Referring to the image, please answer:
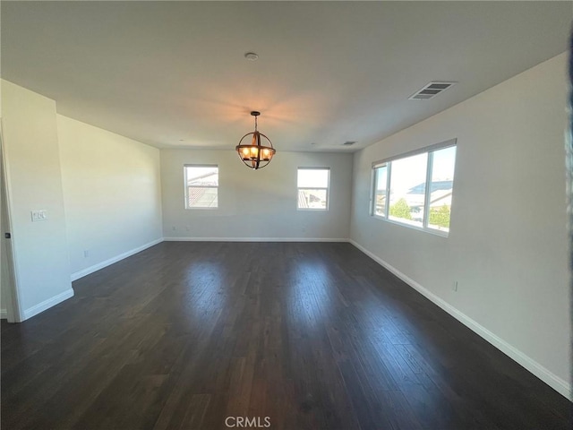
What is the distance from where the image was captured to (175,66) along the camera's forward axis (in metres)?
1.98

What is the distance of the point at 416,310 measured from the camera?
9.40 feet

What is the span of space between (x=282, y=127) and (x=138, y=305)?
3366 mm

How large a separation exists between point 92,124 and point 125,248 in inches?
98.8

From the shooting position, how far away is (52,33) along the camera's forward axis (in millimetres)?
1581

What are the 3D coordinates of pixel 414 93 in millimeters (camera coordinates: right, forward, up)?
(1385, 2436, 1308)

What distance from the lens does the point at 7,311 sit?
2486mm

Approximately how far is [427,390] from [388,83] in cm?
268

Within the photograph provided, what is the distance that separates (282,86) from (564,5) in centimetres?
191

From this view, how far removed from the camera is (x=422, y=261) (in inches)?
132

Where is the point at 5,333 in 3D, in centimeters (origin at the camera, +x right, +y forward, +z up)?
(-287, 231, -121)

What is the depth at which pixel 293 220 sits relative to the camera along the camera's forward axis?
6.55m

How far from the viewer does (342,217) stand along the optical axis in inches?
260

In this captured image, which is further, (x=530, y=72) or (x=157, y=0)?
(x=530, y=72)

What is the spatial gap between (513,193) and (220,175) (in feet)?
19.1

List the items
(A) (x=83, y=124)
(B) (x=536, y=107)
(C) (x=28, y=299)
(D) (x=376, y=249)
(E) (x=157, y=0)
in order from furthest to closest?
(D) (x=376, y=249), (A) (x=83, y=124), (C) (x=28, y=299), (B) (x=536, y=107), (E) (x=157, y=0)

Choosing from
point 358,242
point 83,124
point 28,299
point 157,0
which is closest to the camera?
point 157,0

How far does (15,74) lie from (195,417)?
3420mm

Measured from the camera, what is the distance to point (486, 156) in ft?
7.73

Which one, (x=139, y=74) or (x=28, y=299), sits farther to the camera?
(x=28, y=299)

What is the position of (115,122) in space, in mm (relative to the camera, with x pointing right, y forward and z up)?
(-2783, 3686, 1512)

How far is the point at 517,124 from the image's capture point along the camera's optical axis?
204cm

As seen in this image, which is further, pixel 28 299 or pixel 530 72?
pixel 28 299
